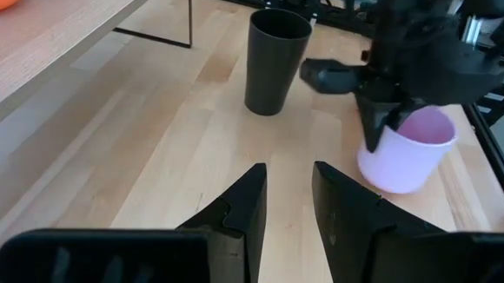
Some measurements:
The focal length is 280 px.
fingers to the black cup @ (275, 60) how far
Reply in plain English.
The gap from the gripper tips to the black cup @ (275, 60) is around 25.4 centimeters.
